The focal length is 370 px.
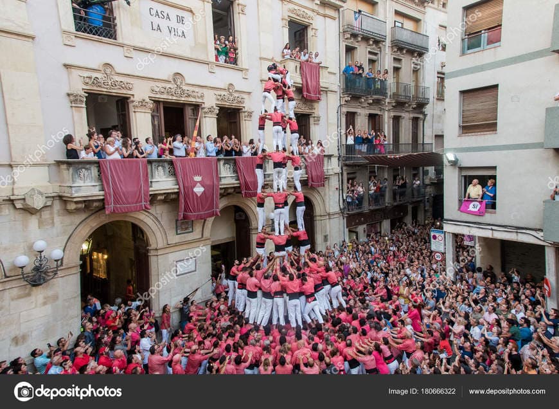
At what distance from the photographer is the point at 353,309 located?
11.6 m

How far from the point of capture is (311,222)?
2175 cm

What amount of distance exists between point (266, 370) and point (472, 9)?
51.8ft

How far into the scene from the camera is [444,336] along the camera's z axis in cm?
1027

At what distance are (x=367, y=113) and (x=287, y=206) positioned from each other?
13.0m

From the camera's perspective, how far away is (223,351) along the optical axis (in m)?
9.87

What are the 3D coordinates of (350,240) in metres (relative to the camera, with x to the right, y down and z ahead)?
(4.45, 2.27, 23.06)

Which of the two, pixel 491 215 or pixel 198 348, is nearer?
pixel 198 348

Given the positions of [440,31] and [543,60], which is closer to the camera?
[543,60]

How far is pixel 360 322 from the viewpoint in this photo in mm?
10828

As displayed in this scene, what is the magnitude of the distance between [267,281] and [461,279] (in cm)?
879

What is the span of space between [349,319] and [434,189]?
20.9 meters

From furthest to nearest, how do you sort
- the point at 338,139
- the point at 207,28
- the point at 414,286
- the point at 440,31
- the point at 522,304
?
the point at 440,31
the point at 338,139
the point at 207,28
the point at 414,286
the point at 522,304

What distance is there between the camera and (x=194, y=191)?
14.5 metres

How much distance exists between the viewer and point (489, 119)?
1480cm

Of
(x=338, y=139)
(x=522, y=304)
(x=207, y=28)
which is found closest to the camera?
(x=522, y=304)

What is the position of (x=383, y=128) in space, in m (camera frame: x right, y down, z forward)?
(7.02, -5.11, 24.94)

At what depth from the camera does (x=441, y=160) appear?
21.2 m

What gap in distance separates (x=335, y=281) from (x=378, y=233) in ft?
40.8

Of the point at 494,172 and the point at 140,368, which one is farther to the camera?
the point at 494,172

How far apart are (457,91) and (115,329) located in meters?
16.0

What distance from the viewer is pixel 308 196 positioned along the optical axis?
21.0m

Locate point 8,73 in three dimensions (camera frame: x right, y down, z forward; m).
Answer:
(-8.34, -4.03, 11.34)
